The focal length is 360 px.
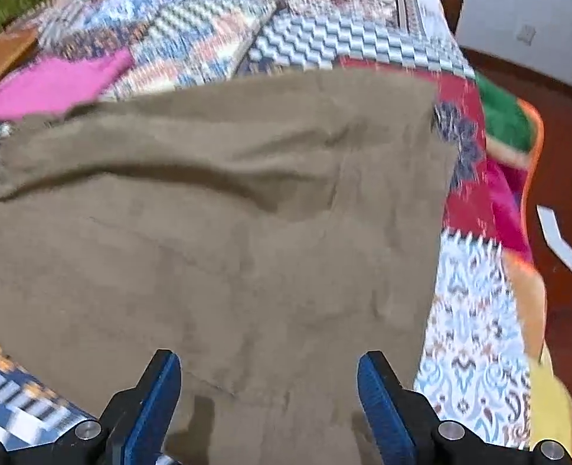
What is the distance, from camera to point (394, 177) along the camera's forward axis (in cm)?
25.3

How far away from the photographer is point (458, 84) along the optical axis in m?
0.34

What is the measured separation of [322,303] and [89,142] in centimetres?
20.3

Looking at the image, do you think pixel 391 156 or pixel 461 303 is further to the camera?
pixel 391 156

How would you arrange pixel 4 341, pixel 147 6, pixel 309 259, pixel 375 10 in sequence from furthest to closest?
pixel 147 6
pixel 375 10
pixel 309 259
pixel 4 341

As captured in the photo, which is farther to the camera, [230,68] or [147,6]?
[147,6]

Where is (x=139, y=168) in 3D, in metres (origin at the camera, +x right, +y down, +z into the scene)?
(-0.096, -0.044, 0.226)

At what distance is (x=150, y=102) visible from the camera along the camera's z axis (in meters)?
0.29

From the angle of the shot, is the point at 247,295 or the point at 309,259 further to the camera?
the point at 309,259

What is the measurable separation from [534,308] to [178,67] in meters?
0.41

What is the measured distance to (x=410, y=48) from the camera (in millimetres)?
370

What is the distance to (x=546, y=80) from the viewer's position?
141.0 cm

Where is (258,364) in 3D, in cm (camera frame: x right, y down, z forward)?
(-1.3, 6.2, 16.4)

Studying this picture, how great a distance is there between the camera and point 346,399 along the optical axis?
165mm

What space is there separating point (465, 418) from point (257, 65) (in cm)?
33.7

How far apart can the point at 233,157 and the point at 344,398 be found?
0.17 meters

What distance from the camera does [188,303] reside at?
17.1 cm

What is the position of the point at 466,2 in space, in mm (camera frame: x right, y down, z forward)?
(793, -1029, 1227)

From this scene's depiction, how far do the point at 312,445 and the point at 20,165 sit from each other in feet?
0.93

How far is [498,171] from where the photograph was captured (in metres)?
0.33

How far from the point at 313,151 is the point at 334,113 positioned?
42 mm

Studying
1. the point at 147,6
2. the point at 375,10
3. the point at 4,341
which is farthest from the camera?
the point at 147,6

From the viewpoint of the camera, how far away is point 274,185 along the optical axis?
0.25 metres
